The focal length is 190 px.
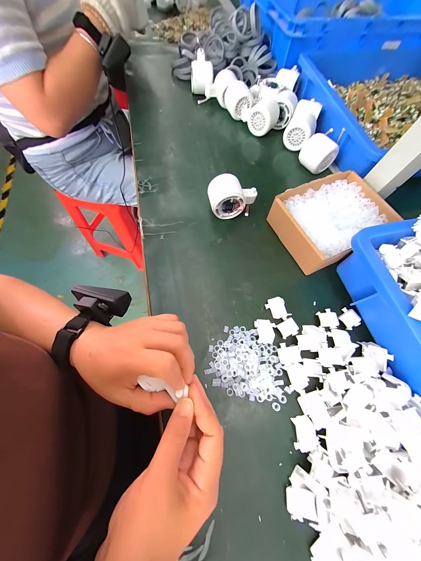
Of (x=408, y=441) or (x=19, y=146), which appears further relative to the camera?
(x=19, y=146)

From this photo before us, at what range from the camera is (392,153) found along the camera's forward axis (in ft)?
0.98

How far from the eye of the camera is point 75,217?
0.87 metres

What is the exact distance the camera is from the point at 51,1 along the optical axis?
0.36 m

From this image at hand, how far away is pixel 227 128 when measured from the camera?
19.43 inches

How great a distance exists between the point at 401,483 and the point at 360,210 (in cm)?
35.9

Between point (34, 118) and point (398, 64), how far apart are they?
93.0 centimetres

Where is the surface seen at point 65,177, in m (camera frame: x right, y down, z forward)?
(-0.441, -0.314, 0.587)

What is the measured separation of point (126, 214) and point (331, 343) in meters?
0.82

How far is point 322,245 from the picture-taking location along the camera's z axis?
0.30 m

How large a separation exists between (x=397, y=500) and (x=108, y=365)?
0.30 m

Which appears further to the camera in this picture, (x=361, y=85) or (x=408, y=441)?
(x=361, y=85)

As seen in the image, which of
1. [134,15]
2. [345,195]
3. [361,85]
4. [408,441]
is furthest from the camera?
[361,85]

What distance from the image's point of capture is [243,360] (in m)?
0.25

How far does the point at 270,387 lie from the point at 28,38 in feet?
2.23

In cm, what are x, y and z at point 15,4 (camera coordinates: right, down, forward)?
(-31.7, -45.0, 31.5)

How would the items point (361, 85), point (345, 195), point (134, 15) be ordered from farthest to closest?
point (361, 85) → point (134, 15) → point (345, 195)

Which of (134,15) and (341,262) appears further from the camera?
(134,15)

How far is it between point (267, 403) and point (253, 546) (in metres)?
0.13

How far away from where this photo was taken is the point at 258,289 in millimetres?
309

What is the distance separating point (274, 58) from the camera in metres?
0.53

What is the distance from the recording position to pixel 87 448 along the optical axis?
0.26 meters

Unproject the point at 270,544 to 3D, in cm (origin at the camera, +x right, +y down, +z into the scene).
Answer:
(6.1, 26.9, 19.7)
